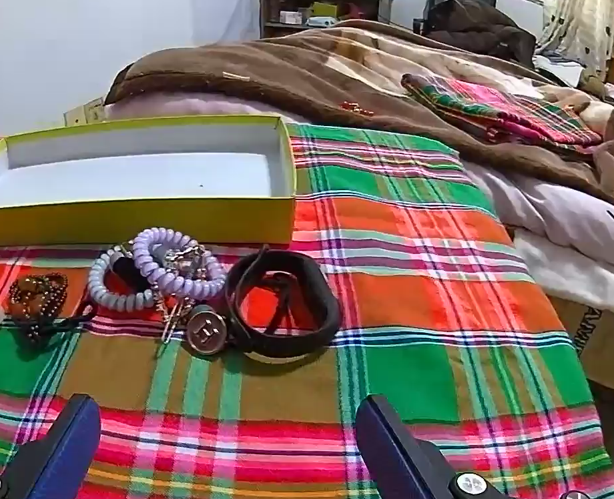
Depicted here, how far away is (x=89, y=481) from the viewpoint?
0.404 feet

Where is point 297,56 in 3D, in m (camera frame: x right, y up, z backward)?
(-0.003, 0.363, -0.715)

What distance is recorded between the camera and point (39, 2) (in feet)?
2.794

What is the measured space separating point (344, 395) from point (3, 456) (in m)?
0.153

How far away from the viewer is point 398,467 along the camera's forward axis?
8.4 centimetres

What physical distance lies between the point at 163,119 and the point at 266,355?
263 millimetres

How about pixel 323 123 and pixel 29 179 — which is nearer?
pixel 29 179

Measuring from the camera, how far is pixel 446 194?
0.338 meters

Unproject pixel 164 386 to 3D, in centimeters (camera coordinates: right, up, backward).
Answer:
(-6.2, -6.0, -16.6)

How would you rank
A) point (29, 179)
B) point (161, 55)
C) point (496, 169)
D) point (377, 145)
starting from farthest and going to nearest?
point (161, 55) → point (496, 169) → point (377, 145) → point (29, 179)

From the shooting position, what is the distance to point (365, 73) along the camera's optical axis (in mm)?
795

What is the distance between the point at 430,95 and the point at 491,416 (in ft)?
2.254

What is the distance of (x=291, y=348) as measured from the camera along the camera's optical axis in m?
0.183

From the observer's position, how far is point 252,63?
0.616m

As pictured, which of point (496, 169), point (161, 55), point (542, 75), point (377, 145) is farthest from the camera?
point (542, 75)

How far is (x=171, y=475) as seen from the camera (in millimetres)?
133

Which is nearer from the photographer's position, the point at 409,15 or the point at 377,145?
the point at 377,145

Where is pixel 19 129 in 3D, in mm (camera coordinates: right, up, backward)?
(-805, 378, -941)

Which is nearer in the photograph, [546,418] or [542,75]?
[546,418]

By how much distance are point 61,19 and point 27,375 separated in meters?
1.268

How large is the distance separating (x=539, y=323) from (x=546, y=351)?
0.022 meters

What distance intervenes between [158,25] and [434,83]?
3.885ft

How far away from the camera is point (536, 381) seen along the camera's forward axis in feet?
0.612
